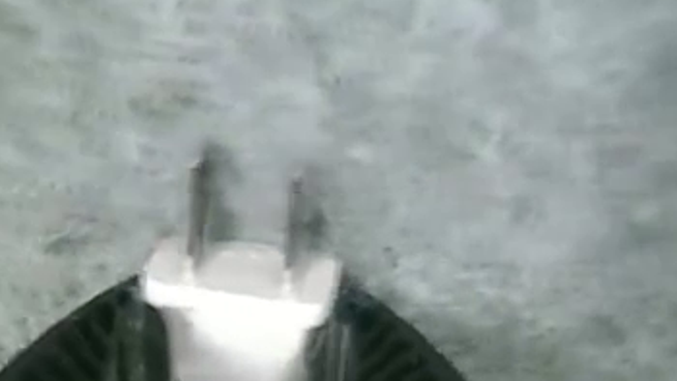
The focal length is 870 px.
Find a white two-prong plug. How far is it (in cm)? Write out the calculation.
Pixel: (240, 306)
Endpoints: (150, 302), (301, 357)
Span in the image = √((301 - 150)² + (357 - 302)²) = 161 px
True span ≈ 2.1 cm
Depth = focal length × true span / span in the image = 870 × 2.1 / 161 = 11.3 cm
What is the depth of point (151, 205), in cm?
11.6
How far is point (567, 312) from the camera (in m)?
0.117
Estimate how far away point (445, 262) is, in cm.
11.5
